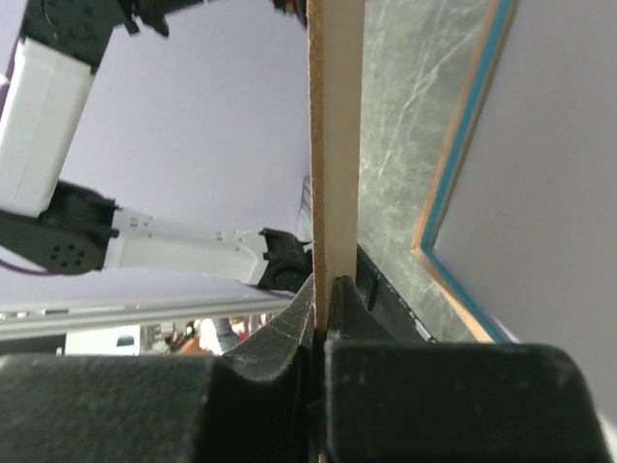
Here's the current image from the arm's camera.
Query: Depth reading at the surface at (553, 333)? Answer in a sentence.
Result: It's about 29.1 centimetres away.
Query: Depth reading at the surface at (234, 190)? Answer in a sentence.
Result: It's about 87.7 centimetres away.
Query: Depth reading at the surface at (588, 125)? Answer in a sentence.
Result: It's about 26.1 centimetres away.
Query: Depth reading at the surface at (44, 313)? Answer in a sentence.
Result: It's about 90.9 centimetres away.
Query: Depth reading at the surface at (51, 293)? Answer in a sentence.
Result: It's about 89.3 centimetres away.
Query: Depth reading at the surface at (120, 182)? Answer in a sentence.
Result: It's about 81.3 centimetres away.
